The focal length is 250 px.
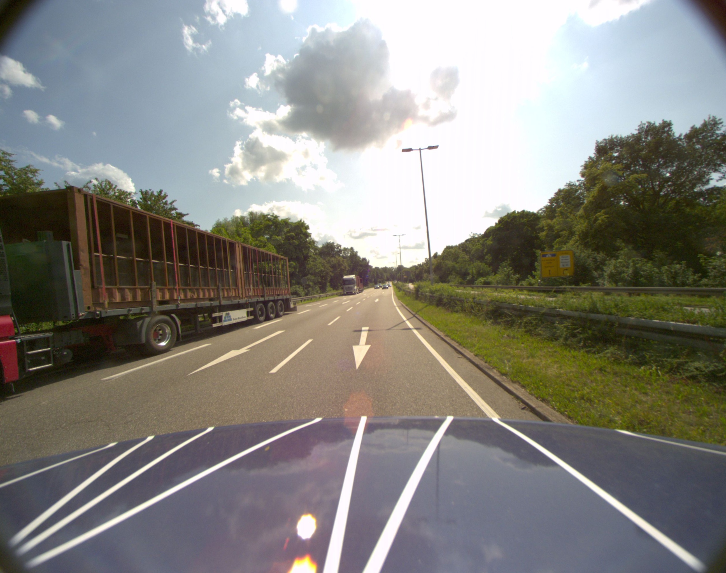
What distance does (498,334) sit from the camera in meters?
6.78

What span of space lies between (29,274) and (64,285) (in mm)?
542

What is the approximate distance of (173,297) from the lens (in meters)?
7.57

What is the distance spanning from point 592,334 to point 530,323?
1687 mm

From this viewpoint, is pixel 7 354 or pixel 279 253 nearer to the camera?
pixel 7 354

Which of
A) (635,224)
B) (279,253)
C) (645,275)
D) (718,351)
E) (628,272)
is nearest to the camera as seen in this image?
(718,351)

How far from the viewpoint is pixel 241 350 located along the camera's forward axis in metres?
7.50

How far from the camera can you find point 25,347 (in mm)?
4362

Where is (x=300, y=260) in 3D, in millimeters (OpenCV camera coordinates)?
(-10355, -4661, 41206)

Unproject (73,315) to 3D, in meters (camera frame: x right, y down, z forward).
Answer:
(-5.72, 0.52, 5.01)

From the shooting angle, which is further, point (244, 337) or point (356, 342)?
point (244, 337)

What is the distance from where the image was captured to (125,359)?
24.1 feet

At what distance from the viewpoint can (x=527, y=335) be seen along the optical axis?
595 cm

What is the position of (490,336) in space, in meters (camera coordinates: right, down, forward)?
(3.32, 1.24, 6.72)

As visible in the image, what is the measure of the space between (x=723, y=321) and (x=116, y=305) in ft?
34.9

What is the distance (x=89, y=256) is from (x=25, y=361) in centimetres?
221

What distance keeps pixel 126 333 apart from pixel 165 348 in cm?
105

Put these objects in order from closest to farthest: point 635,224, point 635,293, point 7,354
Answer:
point 7,354
point 635,293
point 635,224

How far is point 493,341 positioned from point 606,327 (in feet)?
7.50

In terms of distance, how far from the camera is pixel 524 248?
61.6m

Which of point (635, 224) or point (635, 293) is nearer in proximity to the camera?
point (635, 293)

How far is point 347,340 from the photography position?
8065 millimetres

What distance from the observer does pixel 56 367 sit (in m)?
4.90
